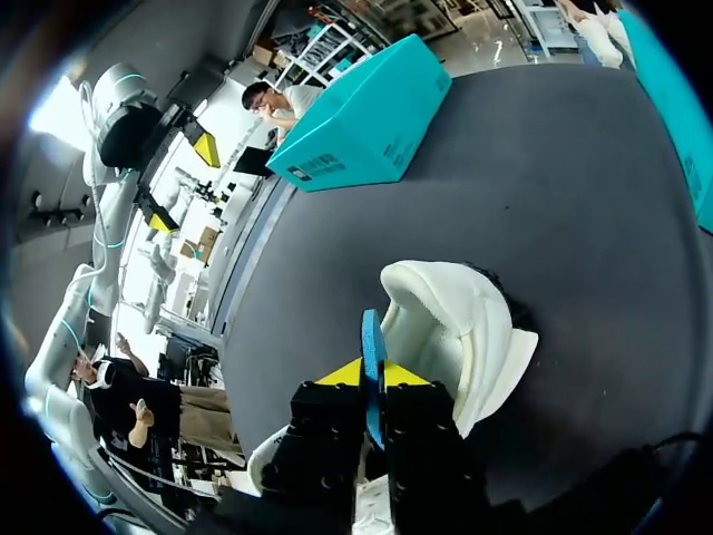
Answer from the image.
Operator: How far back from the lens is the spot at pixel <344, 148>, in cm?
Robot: roughly 30.1cm
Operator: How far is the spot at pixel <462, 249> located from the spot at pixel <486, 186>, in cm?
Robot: roughly 8.0cm
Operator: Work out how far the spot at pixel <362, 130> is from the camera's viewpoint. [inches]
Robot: roughly 10.5in
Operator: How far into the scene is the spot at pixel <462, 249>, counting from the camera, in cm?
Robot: roughly 22.1cm
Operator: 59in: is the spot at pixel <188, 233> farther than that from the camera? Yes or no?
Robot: yes
